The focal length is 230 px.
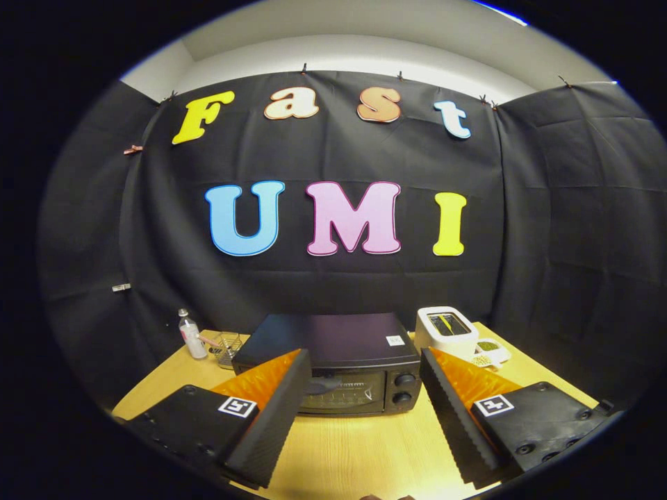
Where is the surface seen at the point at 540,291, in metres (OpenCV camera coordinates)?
(0.938, 0.211, 0.705)

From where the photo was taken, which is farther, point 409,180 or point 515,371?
point 409,180

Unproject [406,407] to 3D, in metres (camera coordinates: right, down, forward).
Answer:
(0.126, 0.345, 0.314)

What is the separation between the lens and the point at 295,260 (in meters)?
0.848

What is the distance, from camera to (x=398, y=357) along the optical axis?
1.036 ft

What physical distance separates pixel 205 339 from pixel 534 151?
1.571 metres

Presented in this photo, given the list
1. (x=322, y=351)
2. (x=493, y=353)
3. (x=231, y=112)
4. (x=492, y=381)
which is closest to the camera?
(x=492, y=381)

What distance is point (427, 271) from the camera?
0.880 metres

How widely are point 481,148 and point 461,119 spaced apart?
20.4cm

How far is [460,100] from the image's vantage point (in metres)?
0.834

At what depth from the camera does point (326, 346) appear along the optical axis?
14.54 inches

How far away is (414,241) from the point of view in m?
0.871

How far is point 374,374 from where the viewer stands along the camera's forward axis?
305 mm

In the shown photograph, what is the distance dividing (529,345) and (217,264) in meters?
1.487

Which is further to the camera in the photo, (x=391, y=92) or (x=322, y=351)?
(x=391, y=92)

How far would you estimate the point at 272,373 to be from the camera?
0.342 feet

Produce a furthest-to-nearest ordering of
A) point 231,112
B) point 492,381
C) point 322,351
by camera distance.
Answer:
point 231,112
point 322,351
point 492,381

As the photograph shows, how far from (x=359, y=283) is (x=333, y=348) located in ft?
1.698

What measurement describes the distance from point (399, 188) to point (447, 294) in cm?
56.5

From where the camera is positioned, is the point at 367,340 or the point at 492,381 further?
the point at 367,340

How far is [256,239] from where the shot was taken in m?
0.834

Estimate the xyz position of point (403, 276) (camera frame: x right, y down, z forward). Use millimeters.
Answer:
(277, 119, 872)

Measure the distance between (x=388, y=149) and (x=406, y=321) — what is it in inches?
32.85
